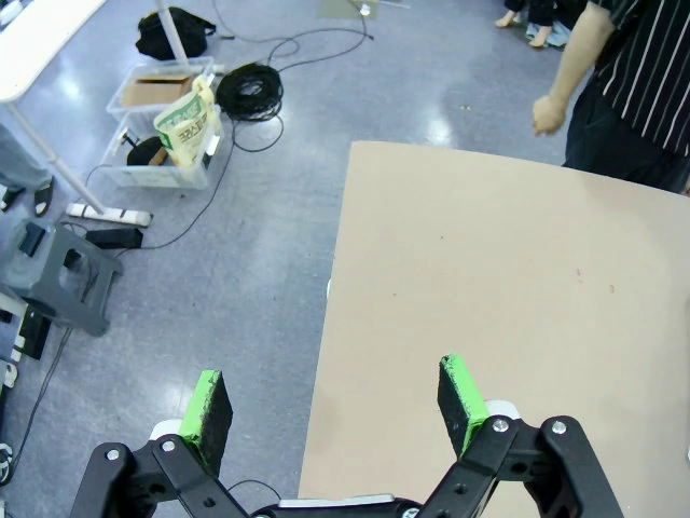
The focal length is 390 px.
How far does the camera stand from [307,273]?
1.49 metres

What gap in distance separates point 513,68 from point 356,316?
2.08 meters

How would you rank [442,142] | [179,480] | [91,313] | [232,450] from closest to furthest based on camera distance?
1. [179,480]
2. [232,450]
3. [91,313]
4. [442,142]

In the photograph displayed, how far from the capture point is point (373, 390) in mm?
416

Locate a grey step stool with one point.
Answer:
[65, 275]

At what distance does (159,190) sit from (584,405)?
1858 millimetres

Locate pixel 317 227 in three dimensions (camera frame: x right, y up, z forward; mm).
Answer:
(-109, 150, 1563)

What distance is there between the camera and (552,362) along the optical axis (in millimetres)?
412

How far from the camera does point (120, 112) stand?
1662 mm

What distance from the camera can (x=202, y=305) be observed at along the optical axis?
1.47 m

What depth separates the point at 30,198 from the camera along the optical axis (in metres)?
1.85

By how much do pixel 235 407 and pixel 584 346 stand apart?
1202 millimetres

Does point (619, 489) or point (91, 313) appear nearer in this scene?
point (619, 489)

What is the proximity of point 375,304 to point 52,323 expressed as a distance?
70.71 inches

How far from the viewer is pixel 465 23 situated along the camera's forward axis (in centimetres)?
207.3

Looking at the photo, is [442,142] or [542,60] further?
[542,60]

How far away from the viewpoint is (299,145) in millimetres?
1736

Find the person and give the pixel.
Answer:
(550, 113)

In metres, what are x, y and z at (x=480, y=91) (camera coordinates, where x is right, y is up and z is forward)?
(0.703, 0.897, 1.810)
